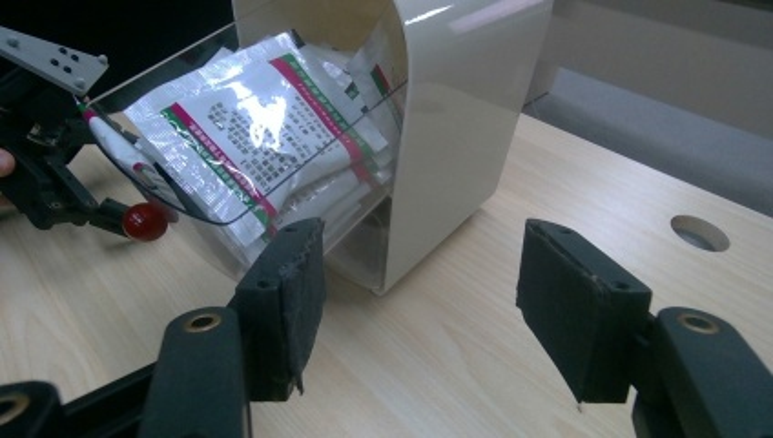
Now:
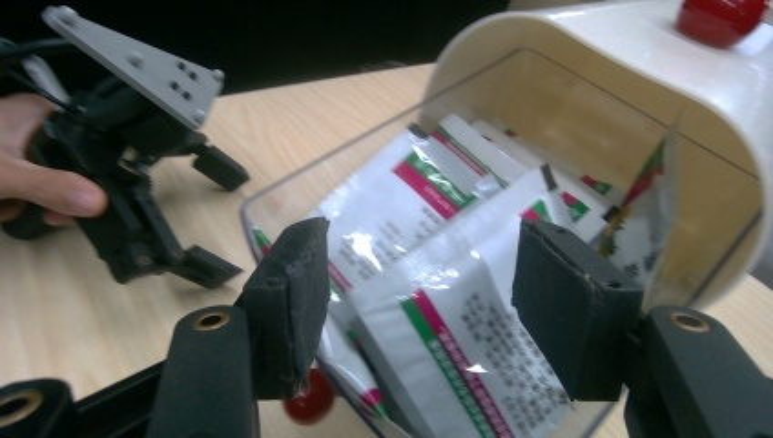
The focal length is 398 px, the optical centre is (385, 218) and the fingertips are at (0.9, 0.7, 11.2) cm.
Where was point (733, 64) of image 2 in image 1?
out of view
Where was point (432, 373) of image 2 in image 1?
[186, 150]
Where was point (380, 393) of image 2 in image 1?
[151, 168]
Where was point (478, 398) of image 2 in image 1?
[222, 163]
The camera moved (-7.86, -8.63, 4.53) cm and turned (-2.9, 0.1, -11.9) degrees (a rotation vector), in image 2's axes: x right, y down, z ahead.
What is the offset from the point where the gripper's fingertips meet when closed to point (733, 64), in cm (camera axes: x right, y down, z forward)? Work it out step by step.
Same point in image 1: out of view, so can't triangulate
Estimated depth ≈ 13.0 cm
Right of the camera ≈ 11.5 cm
Down from the camera ≈ -5.1 cm
Offset = (right, down, depth) − fingertips = (11.5, -5.1, 13.0) − (0.9, 0.7, 11.2) = (10.6, -5.8, 1.8) cm
Between the fingers? no
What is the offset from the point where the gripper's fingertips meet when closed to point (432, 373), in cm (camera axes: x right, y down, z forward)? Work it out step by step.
Same point in image 1: (186, 150)
Lens distortion: small
With the camera's turn undone = (186, 150) rotated by (2.9, -0.1, 11.9) degrees = (203, 89)
Shift in y = 89 − 373 = -284 px
Pixels from centre = 89 − 218 = -129 px
Depth = (focal length × move down − pixels from centre × move ahead) ÷ shift = (398 × (-8.63) − (-129) × 4.53) ÷ (-284) = (-3434.74 − (-584.37)) ÷ (-284) = -2850.37 ÷ (-284) = 10.0 cm
Right of the camera = (x − centre x) × depth ÷ focal length = (432 − 385) × 10.0 ÷ 398 = 1.2 cm
Down from the camera = (y − centre y) × depth ÷ focal length = (373 − 218) × 10.0 ÷ 398 = 3.9 cm
Offset = (right, down, depth) − fingertips = (1.2, 3.9, 10.0) − (0.9, 0.7, 11.2) = (0.3, 3.2, -1.2) cm
Between the fingers? no
